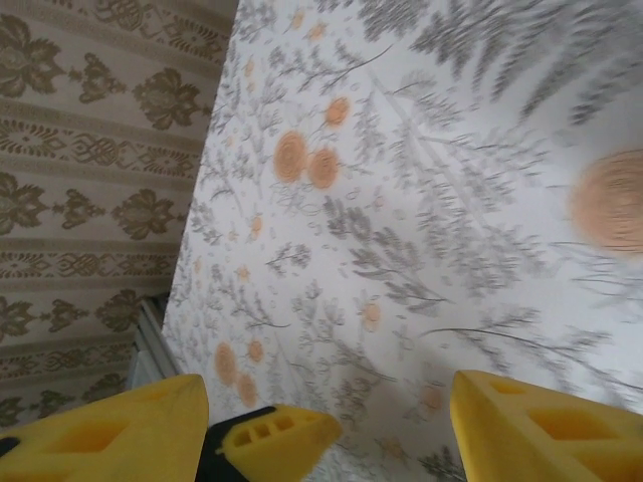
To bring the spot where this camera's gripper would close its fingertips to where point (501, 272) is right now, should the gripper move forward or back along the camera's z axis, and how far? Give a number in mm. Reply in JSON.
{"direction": "forward", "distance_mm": 90}

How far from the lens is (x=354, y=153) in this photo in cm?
25.3

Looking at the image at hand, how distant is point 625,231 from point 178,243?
49.2 centimetres

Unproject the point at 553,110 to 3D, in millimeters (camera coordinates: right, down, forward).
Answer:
(99, -56, 168)

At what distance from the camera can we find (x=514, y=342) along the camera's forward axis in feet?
0.585

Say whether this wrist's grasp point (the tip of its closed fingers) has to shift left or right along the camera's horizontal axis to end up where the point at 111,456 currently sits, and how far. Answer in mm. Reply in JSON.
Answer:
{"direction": "left", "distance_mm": 34}

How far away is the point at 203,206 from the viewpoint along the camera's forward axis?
407mm

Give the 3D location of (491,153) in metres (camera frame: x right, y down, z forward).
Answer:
(0.081, -0.042, 0.188)

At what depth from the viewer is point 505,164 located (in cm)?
18.3

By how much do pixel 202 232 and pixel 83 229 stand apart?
6.03 inches

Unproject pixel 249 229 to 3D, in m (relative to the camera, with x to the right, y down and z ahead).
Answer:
(-0.065, -0.010, 0.341)

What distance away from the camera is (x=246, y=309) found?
0.343 metres

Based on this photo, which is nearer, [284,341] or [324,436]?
[324,436]

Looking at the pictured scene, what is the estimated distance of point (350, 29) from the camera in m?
0.258

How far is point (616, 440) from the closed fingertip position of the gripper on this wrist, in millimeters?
55

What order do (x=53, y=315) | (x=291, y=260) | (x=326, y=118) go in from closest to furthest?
(x=326, y=118) < (x=291, y=260) < (x=53, y=315)

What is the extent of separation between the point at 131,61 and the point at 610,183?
0.427 m

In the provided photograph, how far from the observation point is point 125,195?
456mm

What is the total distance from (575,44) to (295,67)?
0.193m

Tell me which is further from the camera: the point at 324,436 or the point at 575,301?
the point at 324,436

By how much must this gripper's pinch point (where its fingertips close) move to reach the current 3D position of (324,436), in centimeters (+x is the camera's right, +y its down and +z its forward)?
(-0.1, 7.5, 12.7)

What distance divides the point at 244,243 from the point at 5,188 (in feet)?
0.826

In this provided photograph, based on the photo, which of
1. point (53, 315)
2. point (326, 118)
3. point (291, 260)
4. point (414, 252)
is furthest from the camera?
point (53, 315)

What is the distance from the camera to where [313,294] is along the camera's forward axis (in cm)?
27.9

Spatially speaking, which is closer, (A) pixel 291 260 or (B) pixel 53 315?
(A) pixel 291 260

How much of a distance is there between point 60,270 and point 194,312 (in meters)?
0.175

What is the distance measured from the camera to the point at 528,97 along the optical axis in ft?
0.577
